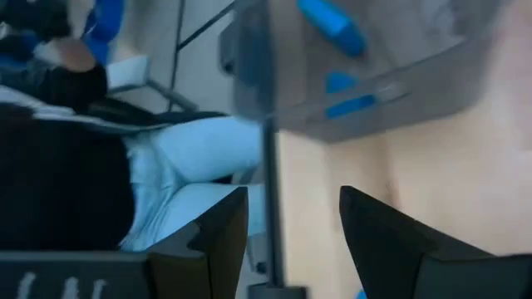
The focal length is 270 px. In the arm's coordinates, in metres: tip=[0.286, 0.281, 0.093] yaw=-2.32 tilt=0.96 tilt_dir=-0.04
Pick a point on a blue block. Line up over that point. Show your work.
Blue block: pixel (327, 17)
Spot straight below the gripper: (380, 210)
Offset right in the picture ≈ -0.006 m
Offset up in the picture ≈ 0.136 m
Picture right, in the arm's axes = (cos(yaw), sin(yaw)) = (cos(-2.32), sin(-2.32)) = (-0.681, -0.732)
Picture up, in the arm's axes = (-sin(yaw), cos(yaw)) = (0.732, -0.681)
Move = offset right · picture right + offset up · picture up = -0.006 · (-0.681, -0.732) + 0.136 · (0.732, -0.681) = (0.104, -0.088) m
Goal = tip + move = (0.286, 0.281) + (0.104, -0.088) = (0.390, 0.193) m
Length of the move = √(0.104² + (-0.088)²) = 0.136 m
Already lined up (within 0.02 m)? 0.136 ≥ 0.02, so no
